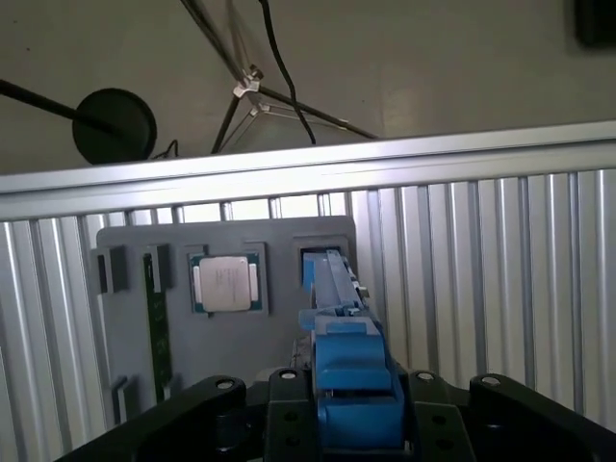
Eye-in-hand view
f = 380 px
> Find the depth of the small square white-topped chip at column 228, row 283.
roughly 11.4 inches
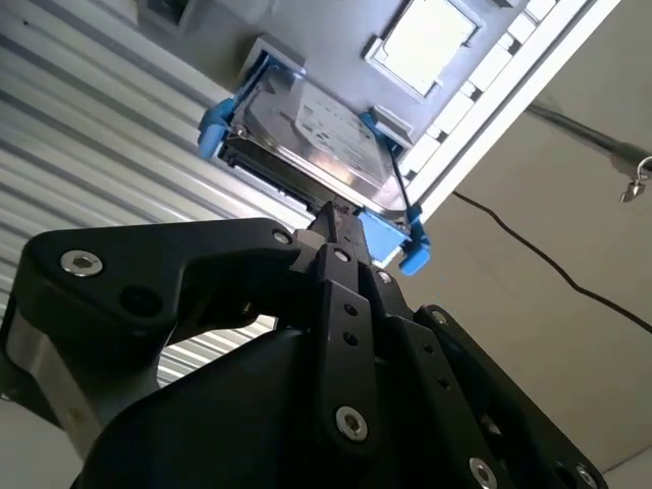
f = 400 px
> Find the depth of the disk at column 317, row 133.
roughly 8.4 inches
